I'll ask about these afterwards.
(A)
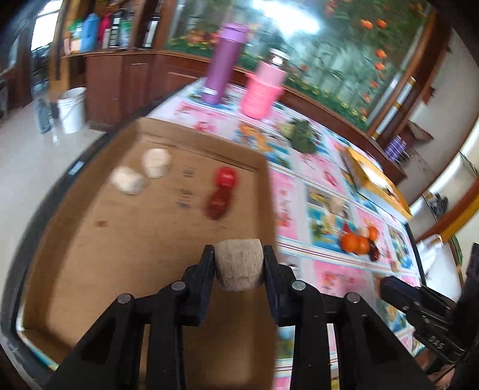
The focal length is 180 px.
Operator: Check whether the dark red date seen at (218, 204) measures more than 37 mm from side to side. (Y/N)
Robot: N.
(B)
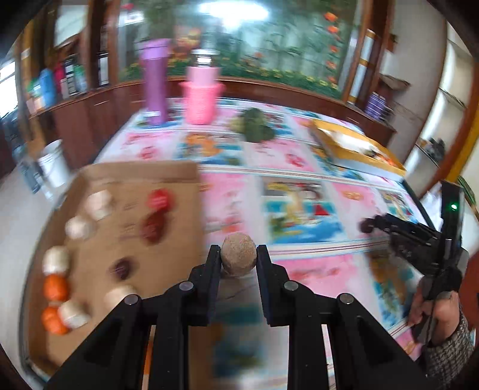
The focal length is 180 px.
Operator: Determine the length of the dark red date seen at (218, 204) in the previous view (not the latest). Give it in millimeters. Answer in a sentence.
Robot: It's 40 mm long.
